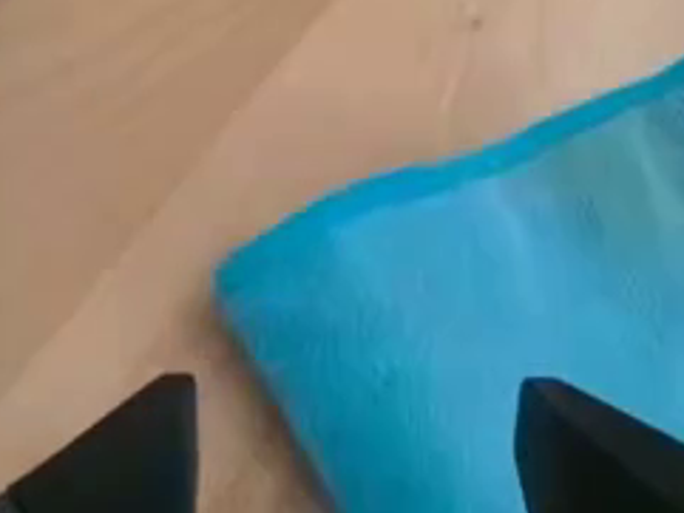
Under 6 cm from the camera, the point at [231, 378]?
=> no
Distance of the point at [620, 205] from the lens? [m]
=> Looks like 0.195 m.
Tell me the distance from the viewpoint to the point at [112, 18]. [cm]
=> The camera is 16.6 cm from the point at [112, 18].
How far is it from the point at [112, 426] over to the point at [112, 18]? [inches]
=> I get 3.8 in.
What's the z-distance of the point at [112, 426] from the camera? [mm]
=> About 92 mm.
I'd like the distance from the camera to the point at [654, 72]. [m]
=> 0.224 m or so.
